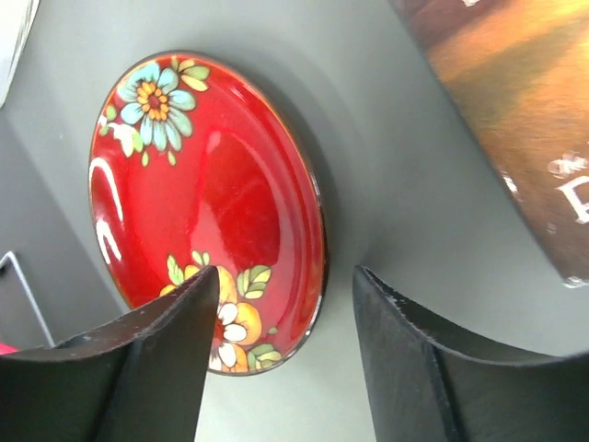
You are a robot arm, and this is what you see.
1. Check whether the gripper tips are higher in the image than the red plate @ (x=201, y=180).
No
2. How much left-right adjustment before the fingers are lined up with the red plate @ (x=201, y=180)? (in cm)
4.2 centimeters to the left
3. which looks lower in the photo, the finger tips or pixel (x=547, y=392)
Pixel (x=547, y=392)
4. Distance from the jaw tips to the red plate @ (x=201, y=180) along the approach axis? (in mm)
Approximately 50 millimeters
